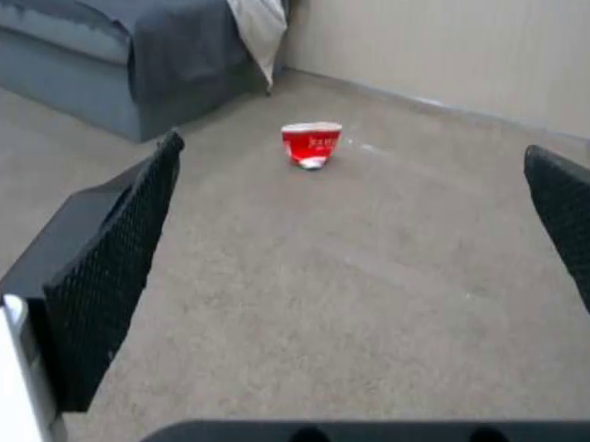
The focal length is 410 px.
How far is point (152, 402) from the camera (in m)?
0.524
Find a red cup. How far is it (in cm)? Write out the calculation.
Pixel: (310, 142)
Endpoints: (285, 147), (336, 144)
Size in the image = √((336 - 285)² + (147 - 144)²) = 51 px
Actual size ≈ 13.2 cm
Depth = focal length · actual size / size in the image = 410 · 13.2 / 51 = 106.1 cm
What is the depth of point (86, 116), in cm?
117.9
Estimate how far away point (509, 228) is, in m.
0.872
